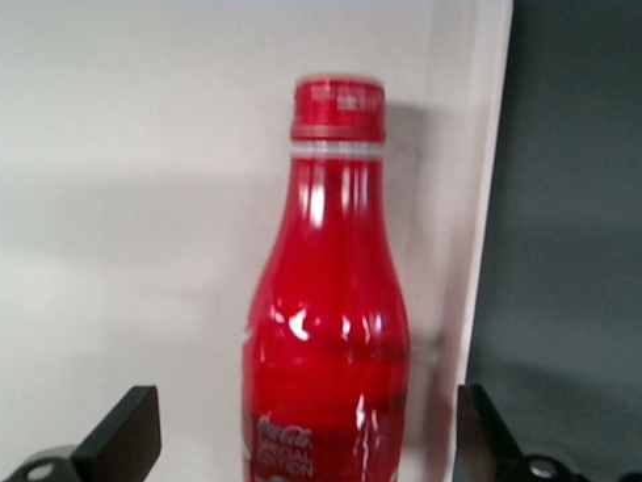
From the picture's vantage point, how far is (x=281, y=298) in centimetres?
15.7

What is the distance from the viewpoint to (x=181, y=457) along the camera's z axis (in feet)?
0.701

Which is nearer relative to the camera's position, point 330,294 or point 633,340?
point 330,294

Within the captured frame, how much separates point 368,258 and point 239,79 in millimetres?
87

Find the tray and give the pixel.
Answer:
[105, 103]

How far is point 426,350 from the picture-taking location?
0.620 feet

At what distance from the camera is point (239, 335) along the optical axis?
0.202m

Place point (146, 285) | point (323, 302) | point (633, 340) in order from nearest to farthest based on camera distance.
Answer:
point (323, 302)
point (633, 340)
point (146, 285)

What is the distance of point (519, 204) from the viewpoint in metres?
0.176

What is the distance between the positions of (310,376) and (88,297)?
0.369 ft

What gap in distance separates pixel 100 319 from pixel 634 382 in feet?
0.675

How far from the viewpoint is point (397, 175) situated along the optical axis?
0.183 m

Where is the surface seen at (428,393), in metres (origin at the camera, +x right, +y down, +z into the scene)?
(0.041, 0.057, 0.191)

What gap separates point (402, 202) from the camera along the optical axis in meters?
0.184

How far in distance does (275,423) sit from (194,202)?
8.9cm

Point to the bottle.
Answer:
(324, 339)

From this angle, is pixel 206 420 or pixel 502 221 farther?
pixel 206 420

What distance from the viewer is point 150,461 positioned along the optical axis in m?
0.138

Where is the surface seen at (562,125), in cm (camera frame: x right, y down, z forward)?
(8.3, -4.0, 16.9)
